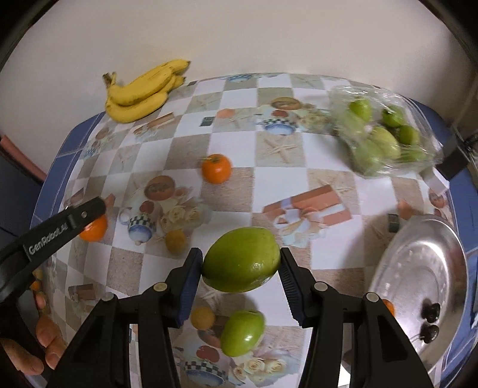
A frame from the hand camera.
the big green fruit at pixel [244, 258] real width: 5 centimeters
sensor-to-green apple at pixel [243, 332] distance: 13 centimeters
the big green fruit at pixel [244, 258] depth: 10 centimeters
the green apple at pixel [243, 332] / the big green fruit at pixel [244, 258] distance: 9 centimeters
